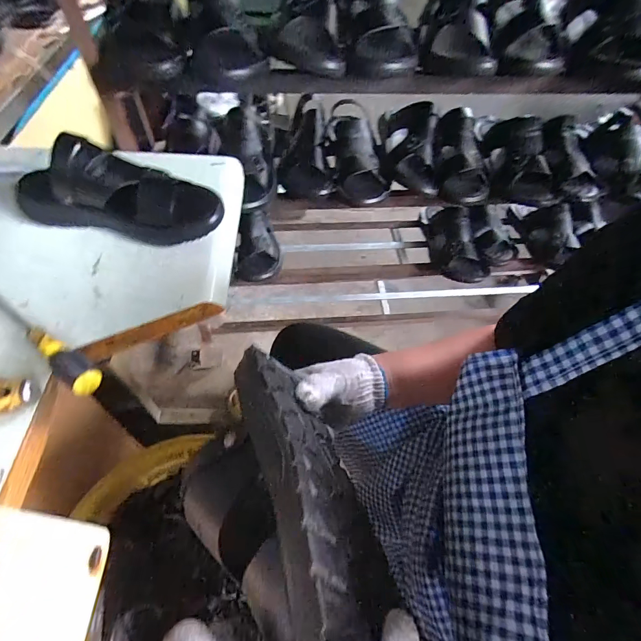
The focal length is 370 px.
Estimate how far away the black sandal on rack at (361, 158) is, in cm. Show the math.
Opposite edges: (337, 101), (369, 205)
Real size ≈ 21.7 cm
Size in the image = √((369 - 337)² + (205 - 101)²) = 109 px
Depth = focal length × real size / size in the image = 370 × 21.7 / 109 = 73.7 cm
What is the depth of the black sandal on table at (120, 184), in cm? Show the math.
Opposite edges: (33, 171), (199, 238)
Real size ≈ 23.2 cm
Size in the image = √((199 - 33)² + (238 - 171)²) = 179 px
Depth = focal length × real size / size in the image = 370 × 23.2 / 179 = 48.0 cm
